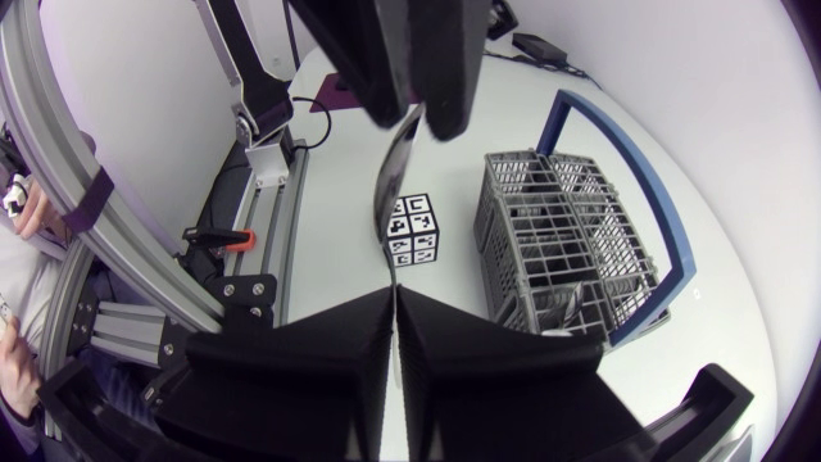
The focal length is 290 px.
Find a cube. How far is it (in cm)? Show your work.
Position in the image: (412, 226)
Endpoints: (406, 196), (417, 263)
Span in pixels = sqrt((417 - 406)^2 + (263 - 196)^2) = 68 px
Real span: about 8.1 cm
Distance = focal length * real span / span in pixels = 290 * 8.1 / 68 = 34.5 cm
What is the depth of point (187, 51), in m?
1.169
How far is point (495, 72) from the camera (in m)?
0.770
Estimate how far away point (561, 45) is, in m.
0.892
